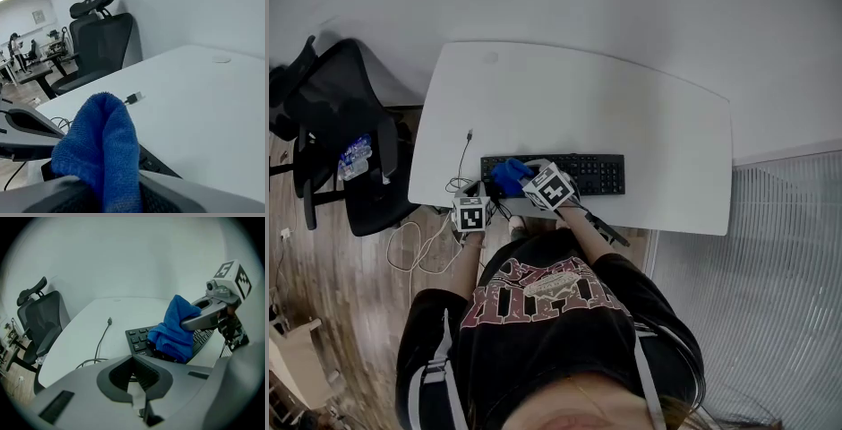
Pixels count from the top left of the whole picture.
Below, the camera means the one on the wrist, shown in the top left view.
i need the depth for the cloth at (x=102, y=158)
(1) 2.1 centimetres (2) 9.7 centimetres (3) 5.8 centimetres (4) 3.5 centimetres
(2)
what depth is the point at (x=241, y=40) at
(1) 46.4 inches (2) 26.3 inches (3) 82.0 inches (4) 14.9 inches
(4)
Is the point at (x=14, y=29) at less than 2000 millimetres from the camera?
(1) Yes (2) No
(2)
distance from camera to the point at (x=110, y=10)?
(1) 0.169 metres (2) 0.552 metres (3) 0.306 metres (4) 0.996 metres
(4)
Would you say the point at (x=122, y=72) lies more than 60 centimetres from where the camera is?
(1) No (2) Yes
(1)
